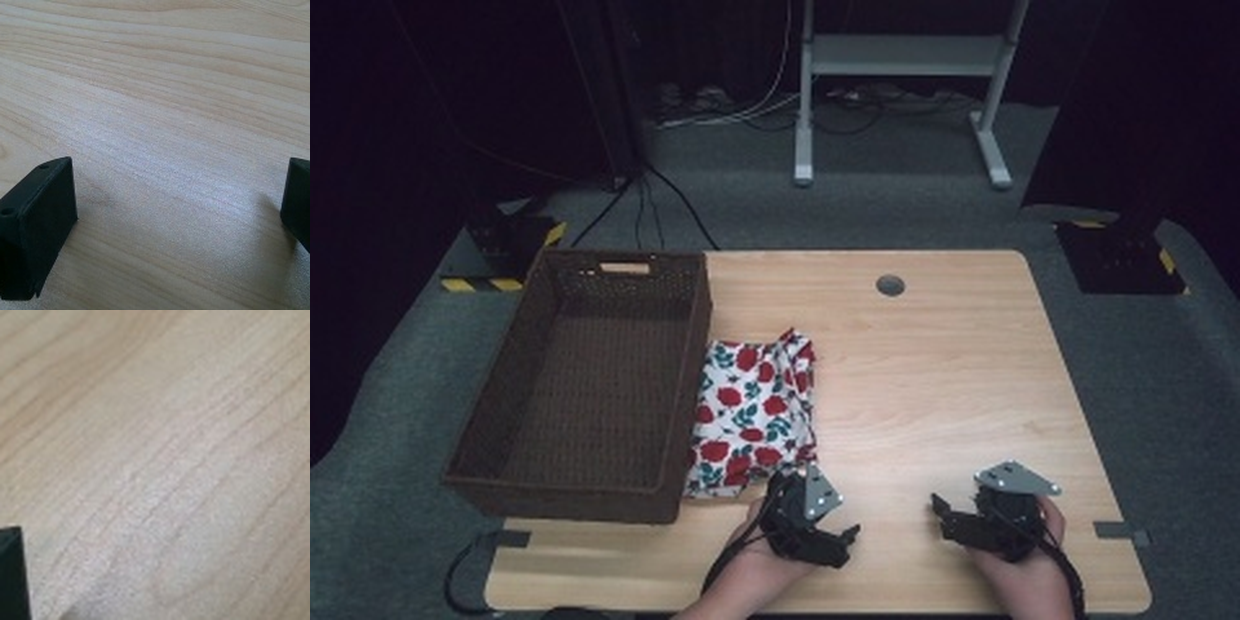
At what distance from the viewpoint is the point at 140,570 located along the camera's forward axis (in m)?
0.11

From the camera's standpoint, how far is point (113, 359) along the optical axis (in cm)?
14.1

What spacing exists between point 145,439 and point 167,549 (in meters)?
0.03

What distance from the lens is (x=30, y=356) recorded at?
14.4 cm

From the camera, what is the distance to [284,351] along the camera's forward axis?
0.451 feet

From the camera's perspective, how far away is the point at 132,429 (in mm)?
129

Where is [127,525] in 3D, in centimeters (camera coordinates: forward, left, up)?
(11.5, 0.5, -1.2)

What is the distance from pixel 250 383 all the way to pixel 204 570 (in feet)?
0.15

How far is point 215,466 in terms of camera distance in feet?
0.40

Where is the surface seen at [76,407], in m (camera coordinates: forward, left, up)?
(0.134, 0.017, 0.013)

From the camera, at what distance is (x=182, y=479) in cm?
12.0

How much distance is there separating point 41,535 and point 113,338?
55 mm

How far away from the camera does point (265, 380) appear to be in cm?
13.3

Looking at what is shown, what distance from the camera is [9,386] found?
0.457ft

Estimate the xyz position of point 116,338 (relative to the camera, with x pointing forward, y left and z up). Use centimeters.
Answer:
(14.5, 0.9, 3.0)

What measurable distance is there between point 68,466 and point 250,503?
39 mm

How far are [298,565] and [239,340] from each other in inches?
2.34
